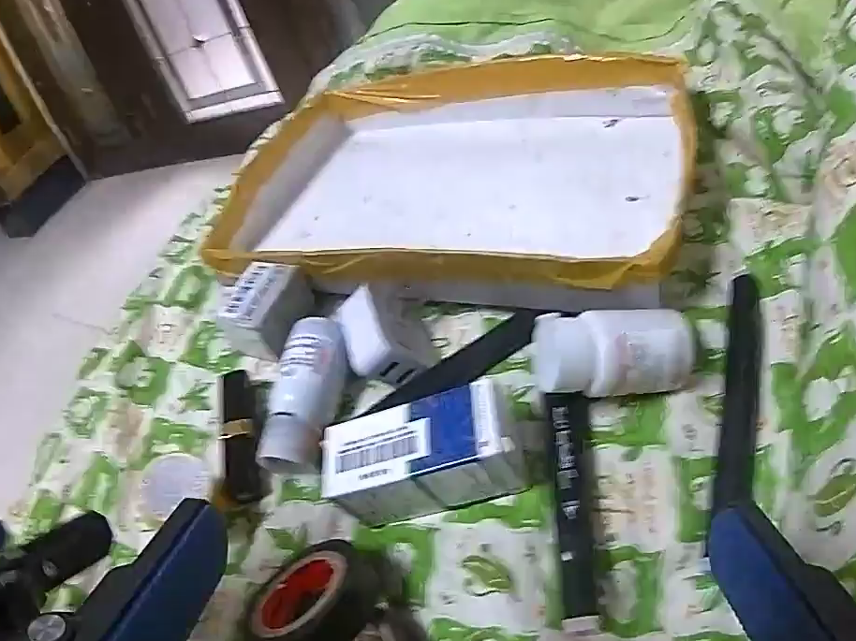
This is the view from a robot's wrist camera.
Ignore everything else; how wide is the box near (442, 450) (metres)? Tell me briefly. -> About 0.047m, judging by the image.
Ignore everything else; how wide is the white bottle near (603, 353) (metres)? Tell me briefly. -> About 0.036m, judging by the image.
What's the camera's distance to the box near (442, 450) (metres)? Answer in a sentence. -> I'd estimate 0.220m.
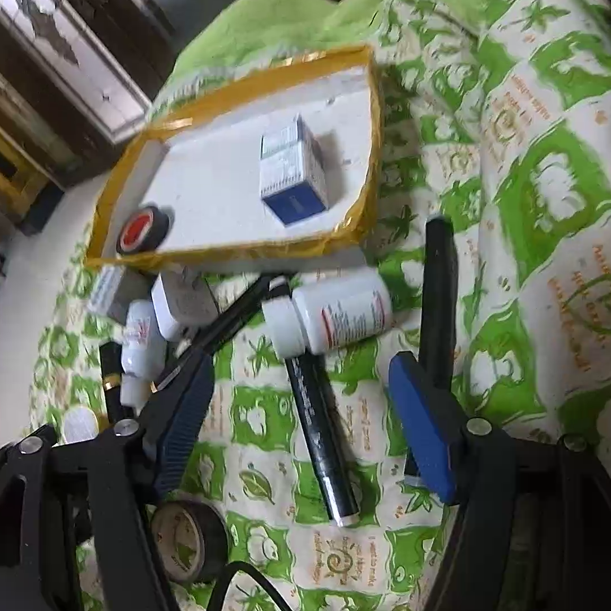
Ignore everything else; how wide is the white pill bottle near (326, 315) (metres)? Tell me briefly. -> About 0.034m, judging by the image.
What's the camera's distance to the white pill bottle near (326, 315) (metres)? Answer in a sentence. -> I'd estimate 0.162m.
